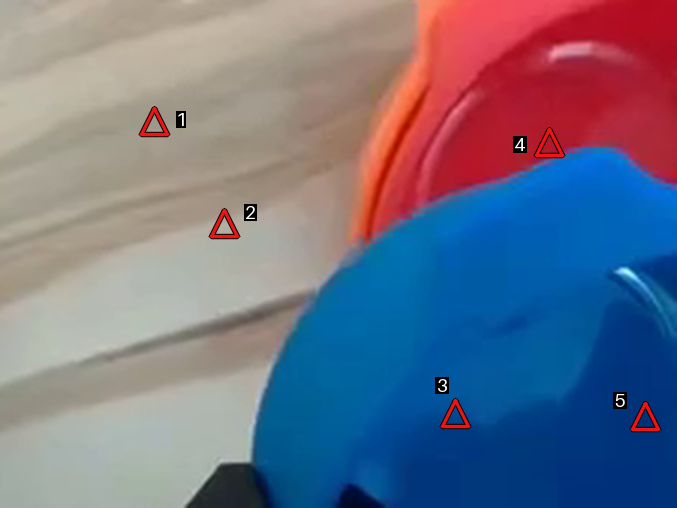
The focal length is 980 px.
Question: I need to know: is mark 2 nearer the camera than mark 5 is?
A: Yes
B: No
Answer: B

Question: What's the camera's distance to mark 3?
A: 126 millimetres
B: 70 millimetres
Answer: A

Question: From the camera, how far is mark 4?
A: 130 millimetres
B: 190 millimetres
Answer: B

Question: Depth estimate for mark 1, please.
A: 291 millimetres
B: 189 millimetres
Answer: B

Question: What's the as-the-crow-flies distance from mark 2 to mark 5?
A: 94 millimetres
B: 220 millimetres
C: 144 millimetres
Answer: A

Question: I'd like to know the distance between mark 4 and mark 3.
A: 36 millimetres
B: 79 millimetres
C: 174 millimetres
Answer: B

